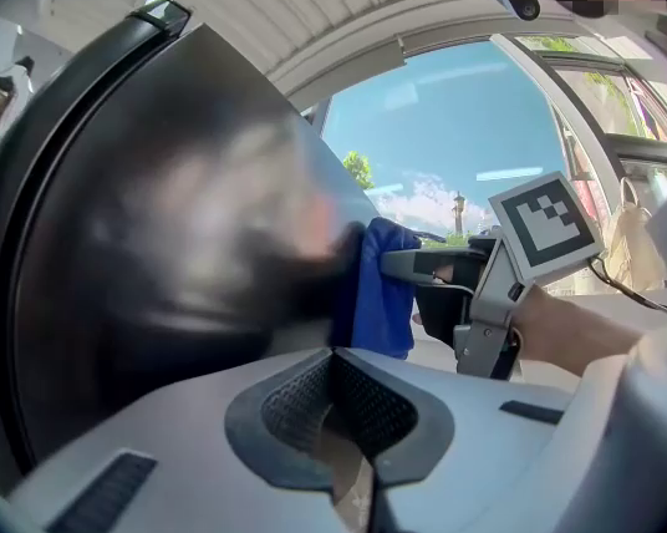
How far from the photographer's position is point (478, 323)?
11.8 cm

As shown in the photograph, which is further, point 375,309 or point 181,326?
point 375,309

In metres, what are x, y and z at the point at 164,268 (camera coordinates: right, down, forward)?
(-0.072, 0.002, 0.064)

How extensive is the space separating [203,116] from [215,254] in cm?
7.4

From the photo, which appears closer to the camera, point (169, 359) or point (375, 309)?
point (169, 359)

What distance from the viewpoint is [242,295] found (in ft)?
0.320

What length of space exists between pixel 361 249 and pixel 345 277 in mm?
44

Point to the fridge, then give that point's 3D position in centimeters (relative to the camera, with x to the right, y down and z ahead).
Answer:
(158, 228), at (-7.4, -1.5, 6.1)

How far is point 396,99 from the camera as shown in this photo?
1216 millimetres

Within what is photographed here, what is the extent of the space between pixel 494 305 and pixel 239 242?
6.46 inches

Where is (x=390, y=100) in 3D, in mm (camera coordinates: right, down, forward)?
(494, -1429, 1240)

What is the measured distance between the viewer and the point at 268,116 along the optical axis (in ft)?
0.332

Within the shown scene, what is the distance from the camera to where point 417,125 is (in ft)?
3.703

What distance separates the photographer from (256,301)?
0.106 metres

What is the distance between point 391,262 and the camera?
0.196 metres

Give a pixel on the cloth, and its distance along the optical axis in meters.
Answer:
[381,290], 0.213 meters

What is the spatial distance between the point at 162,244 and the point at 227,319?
0.049 meters

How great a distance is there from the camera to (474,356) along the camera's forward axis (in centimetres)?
11.8

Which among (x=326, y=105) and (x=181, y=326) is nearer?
(x=181, y=326)
